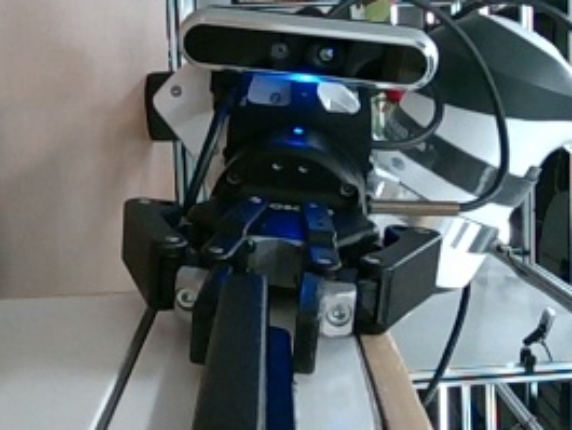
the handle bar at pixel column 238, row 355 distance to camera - 18.4 cm.
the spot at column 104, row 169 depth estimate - 83.5 cm.
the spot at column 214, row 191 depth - 35.4 cm.
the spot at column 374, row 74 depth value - 33.4 cm.
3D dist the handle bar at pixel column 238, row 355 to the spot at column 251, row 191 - 16.4 cm.
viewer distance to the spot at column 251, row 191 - 34.3 cm.
